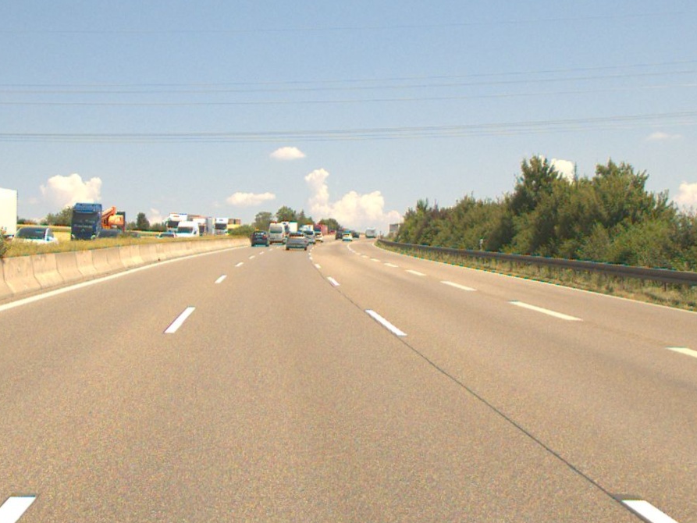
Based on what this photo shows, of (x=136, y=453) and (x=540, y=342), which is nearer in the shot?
(x=136, y=453)

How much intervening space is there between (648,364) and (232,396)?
6.38 m

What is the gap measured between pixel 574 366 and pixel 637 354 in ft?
7.61

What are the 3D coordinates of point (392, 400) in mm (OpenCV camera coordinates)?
(415, 1249, 12030)

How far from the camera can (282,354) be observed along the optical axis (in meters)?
16.2

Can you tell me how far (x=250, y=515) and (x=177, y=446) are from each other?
2177 mm

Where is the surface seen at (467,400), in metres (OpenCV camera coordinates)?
(1.14, 1.26, 12.15)

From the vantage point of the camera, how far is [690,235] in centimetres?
4280

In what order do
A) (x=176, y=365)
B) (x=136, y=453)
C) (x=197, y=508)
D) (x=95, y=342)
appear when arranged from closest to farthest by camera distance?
1. (x=197, y=508)
2. (x=136, y=453)
3. (x=176, y=365)
4. (x=95, y=342)

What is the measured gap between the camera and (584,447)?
9521mm

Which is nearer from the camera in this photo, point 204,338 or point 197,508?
point 197,508

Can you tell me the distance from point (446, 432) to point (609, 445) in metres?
1.26

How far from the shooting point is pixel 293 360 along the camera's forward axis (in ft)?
51.3

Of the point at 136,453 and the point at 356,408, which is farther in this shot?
the point at 356,408

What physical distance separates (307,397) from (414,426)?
6.67 feet

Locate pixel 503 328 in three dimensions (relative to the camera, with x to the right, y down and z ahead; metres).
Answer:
(2.66, 1.10, 22.02)

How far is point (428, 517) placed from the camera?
7037mm

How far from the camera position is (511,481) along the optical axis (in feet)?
27.0

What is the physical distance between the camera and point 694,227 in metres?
42.5

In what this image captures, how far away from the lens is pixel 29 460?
27.8 feet

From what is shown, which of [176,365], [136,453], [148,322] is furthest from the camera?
[148,322]

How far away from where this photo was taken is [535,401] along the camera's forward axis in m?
12.1

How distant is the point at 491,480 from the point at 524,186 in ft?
225
